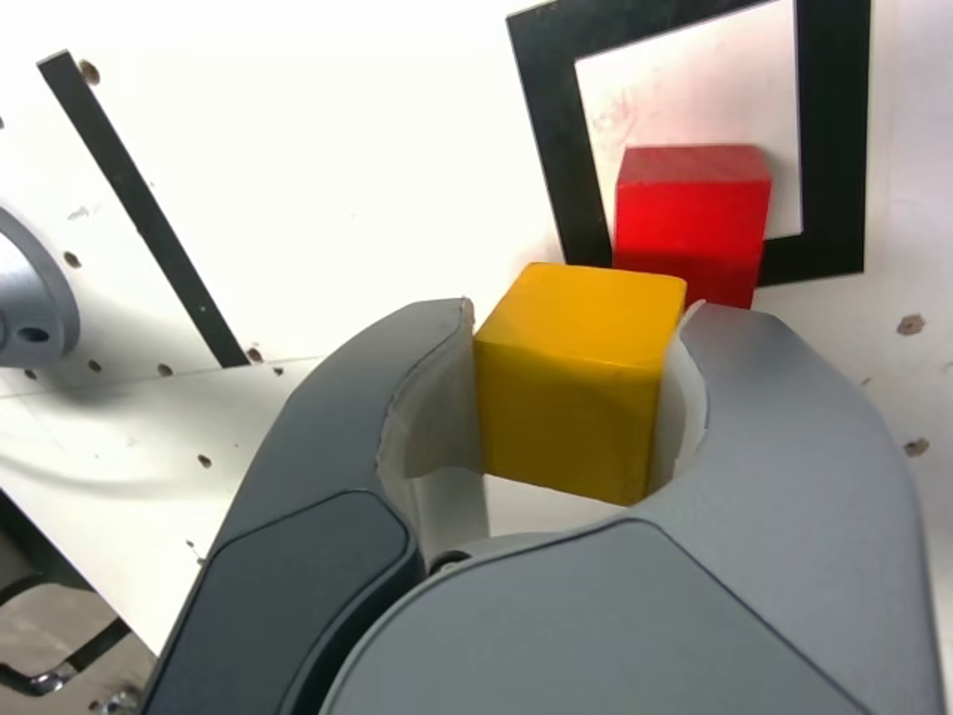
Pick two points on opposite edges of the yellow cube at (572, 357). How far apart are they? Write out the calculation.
Physical span ≈ 5.1 cm
Edges: (548, 488), (590, 267)
Span in pixels = √((590 − 548)² + (488 − 267)²) = 225 px
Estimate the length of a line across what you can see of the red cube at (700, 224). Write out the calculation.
Physical span ≈ 4.0 cm
Edges: (616, 223), (766, 226)
Span in pixels = √((766 − 616)² + (226 − 223)²) = 150 px
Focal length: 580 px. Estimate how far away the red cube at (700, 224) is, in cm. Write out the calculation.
Distance from the camera = focal length × physical span ÷ span in pixels = 580 × 4.0 ÷ 150 = 15.5 cm
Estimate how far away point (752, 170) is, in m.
0.159
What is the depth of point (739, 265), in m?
0.162
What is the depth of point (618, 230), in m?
0.169
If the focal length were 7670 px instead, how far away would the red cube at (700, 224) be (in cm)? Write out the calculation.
Distance from the camera = focal length × physical span ÷ span in pixels = 7670 × 4.0 ÷ 150 = 204.5 cm
